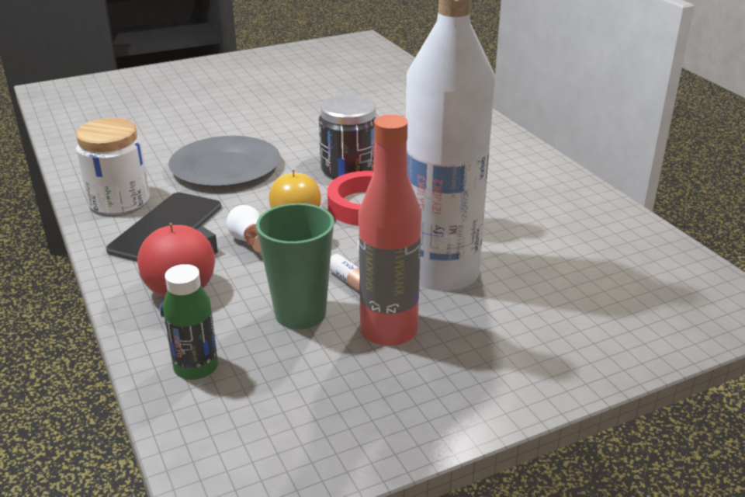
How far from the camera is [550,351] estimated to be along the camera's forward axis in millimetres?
835

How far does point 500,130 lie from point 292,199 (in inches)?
16.37

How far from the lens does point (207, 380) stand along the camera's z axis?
800mm

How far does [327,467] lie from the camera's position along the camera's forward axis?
0.707 meters

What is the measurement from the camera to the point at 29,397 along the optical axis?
5.945 feet

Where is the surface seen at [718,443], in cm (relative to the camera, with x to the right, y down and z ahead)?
(69.9, 39.5, 169.4)

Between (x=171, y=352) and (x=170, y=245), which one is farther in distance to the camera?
(x=170, y=245)

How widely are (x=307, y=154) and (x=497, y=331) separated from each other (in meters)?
0.468

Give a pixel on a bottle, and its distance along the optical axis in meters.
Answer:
[450, 147], 0.829 meters

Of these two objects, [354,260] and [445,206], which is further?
[354,260]

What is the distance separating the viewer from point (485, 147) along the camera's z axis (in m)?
0.851

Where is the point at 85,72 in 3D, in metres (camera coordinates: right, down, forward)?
(-0.689, -0.422, 2.012)

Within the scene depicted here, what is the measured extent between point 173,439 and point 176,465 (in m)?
0.031

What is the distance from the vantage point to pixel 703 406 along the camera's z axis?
1785 millimetres

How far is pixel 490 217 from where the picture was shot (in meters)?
1.058

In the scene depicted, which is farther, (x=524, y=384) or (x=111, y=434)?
(x=111, y=434)

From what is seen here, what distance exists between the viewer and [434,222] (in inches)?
34.57

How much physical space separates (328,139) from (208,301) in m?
0.397
